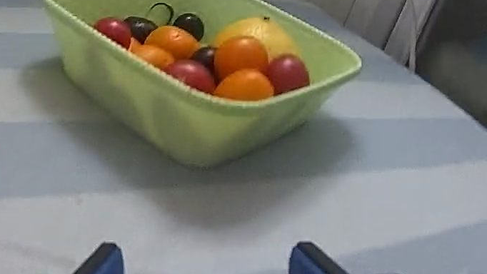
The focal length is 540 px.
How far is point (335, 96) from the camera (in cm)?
41.6
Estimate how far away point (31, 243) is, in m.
0.211
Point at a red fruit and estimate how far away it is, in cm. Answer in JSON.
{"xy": [286, 70], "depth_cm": 28.9}
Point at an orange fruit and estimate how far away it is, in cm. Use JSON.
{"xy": [246, 83], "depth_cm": 26.5}
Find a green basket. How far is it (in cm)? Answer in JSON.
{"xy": [199, 128], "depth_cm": 25.0}
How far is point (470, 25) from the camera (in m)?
0.613
